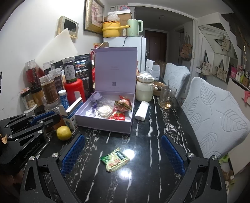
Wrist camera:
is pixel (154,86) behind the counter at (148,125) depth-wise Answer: yep
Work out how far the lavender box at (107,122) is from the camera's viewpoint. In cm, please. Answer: It's roughly 32.7 cm from the lens.
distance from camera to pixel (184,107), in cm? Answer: It's roughly 49.6 cm from the lens.
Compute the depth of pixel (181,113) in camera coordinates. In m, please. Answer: Estimated at 0.437 m.
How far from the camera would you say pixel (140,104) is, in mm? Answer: That's 505 mm.
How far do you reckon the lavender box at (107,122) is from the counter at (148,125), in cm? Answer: My estimate is 16.5 cm.
